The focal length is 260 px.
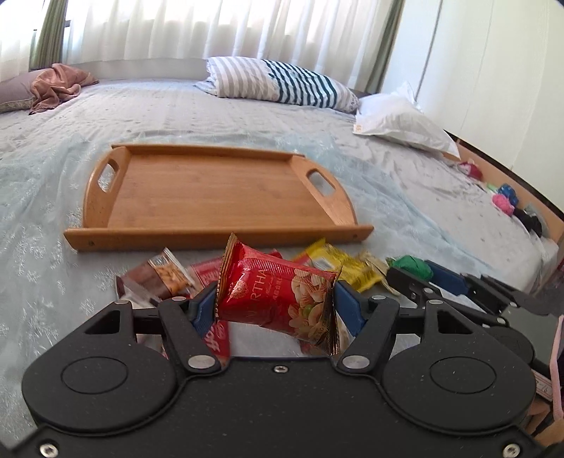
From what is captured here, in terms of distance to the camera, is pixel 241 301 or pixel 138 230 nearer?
pixel 241 301

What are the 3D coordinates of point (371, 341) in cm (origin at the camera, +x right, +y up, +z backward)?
(2.6, -3.5, -6.8)

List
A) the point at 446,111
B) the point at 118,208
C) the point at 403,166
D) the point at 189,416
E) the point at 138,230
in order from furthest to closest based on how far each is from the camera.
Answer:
the point at 446,111 > the point at 403,166 > the point at 118,208 > the point at 138,230 > the point at 189,416

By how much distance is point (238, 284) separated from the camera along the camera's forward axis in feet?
0.426

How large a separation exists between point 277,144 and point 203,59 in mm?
1204

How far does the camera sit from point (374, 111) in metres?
1.193

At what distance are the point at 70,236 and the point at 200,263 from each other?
143 mm

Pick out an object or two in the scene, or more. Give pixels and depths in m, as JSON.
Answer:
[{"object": "bed", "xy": [405, 197], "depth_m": 0.510}]

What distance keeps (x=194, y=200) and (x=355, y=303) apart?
10.75 inches

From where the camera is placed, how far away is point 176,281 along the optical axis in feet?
0.673

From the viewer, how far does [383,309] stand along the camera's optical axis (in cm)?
8.9

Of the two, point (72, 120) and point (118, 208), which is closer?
point (118, 208)

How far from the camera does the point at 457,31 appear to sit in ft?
3.111

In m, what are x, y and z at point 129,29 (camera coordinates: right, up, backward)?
(-0.902, 1.150, -1.052)

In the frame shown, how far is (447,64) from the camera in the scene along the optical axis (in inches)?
42.44

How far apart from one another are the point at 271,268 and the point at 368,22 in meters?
2.112

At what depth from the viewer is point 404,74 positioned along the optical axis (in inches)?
55.69

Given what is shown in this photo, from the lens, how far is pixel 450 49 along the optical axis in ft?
3.375
